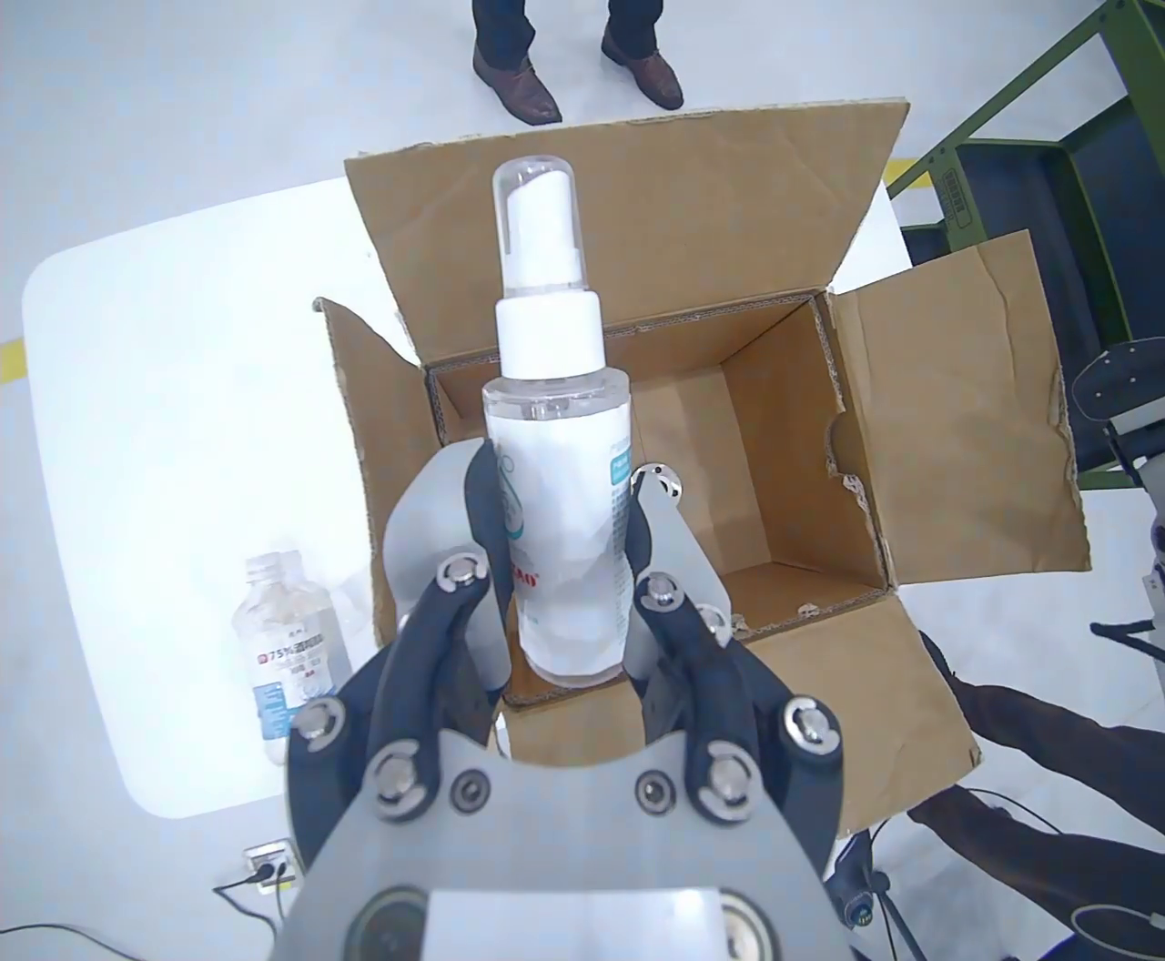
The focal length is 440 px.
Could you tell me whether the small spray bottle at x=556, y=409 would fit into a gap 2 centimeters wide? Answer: nope
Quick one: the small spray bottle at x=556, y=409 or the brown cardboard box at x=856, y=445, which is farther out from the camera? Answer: the brown cardboard box
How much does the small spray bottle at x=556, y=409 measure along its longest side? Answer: 142 millimeters
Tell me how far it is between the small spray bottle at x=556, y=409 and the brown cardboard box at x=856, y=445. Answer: 318 millimeters
